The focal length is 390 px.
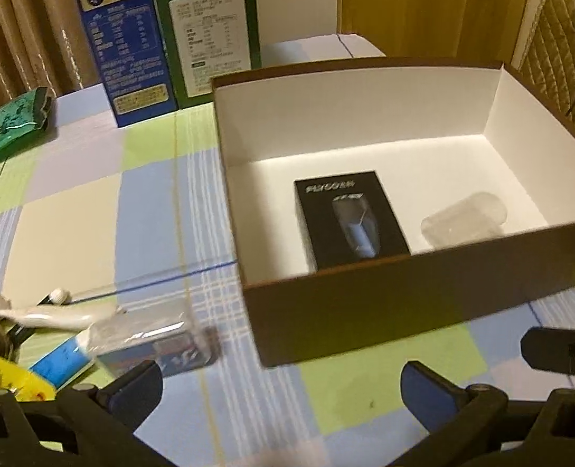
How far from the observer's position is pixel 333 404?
26.9 centimetres

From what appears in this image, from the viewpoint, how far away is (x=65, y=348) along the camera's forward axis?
278 mm

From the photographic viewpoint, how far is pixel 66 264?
1.193 ft

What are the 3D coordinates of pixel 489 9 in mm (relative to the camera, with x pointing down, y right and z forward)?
(-522, 455, 707)

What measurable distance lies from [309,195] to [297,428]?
193 mm

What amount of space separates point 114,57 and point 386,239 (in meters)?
0.397

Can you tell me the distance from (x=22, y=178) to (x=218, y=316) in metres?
0.374

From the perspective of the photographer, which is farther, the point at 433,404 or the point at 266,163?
the point at 266,163

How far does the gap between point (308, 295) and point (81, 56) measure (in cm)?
142.9

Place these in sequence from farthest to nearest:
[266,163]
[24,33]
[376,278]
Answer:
[24,33], [266,163], [376,278]

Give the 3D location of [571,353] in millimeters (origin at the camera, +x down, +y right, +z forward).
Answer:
(43, 109, 117)

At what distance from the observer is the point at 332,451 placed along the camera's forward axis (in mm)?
246

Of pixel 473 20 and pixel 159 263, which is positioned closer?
pixel 159 263

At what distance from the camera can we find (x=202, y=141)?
47.7 centimetres

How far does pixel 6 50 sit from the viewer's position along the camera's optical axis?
1057mm

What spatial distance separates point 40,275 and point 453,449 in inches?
16.31

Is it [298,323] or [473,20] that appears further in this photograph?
[473,20]

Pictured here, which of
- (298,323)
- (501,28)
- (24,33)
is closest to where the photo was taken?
(298,323)

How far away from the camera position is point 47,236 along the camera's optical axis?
390 mm

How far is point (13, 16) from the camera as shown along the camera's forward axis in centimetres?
96.6

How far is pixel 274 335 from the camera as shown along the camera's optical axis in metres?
0.247

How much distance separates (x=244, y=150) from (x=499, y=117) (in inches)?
12.39

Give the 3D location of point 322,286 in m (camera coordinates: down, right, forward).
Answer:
(0.028, 0.019, 0.211)
